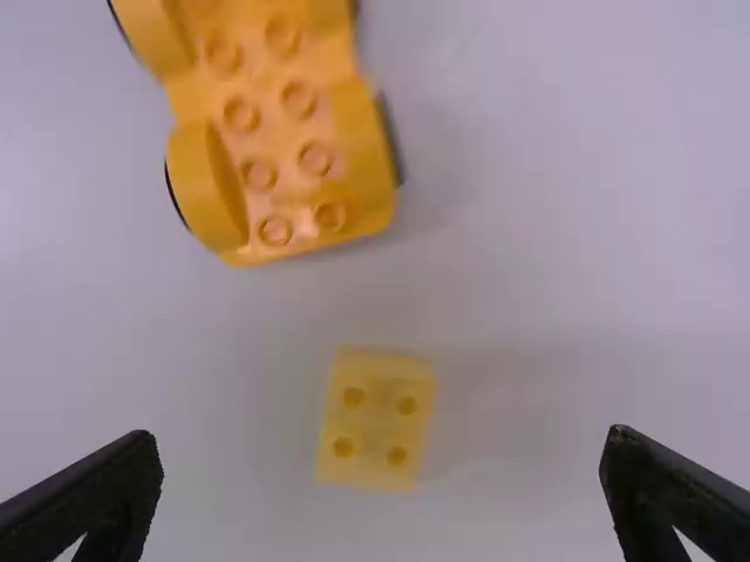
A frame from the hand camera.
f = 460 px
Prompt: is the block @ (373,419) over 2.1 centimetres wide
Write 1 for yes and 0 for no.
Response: 1

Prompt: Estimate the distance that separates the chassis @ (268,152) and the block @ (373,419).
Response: roughly 8.5 centimetres

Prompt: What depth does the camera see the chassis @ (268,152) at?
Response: roughly 12.4 centimetres

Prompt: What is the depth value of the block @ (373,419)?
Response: roughly 14.4 centimetres

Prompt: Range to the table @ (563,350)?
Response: roughly 16.0 centimetres

